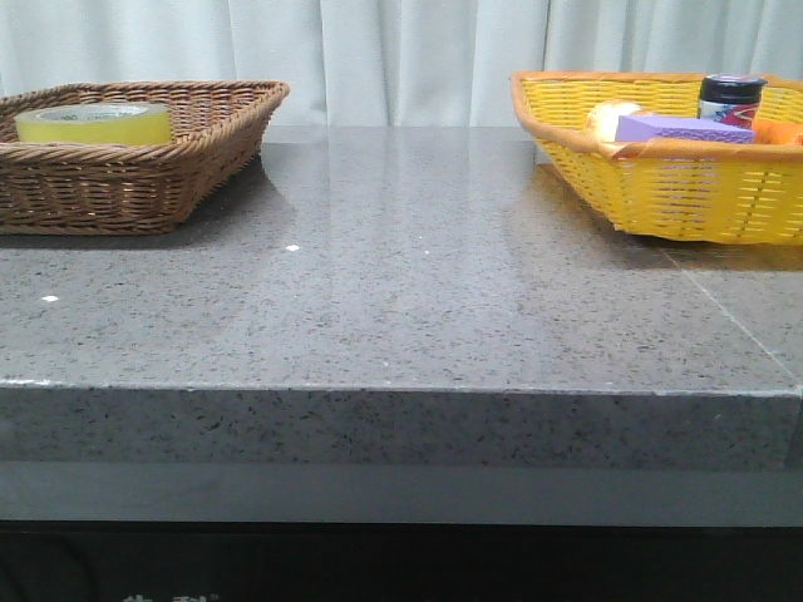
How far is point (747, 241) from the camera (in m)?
0.36
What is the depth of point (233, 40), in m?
0.80
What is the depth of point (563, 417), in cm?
25.3
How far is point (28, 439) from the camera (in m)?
0.26
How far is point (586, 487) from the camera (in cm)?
29.3
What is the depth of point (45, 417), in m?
0.26
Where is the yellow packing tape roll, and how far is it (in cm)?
(88, 123), 52.6 cm
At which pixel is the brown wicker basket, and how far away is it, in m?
(47, 188), 0.381 m
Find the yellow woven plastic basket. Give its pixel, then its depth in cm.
(713, 192), 34.1 cm
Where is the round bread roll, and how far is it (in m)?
(602, 121), 0.587 m
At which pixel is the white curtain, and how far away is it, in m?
(340, 63), 0.798 m
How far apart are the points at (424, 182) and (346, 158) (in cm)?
11.2
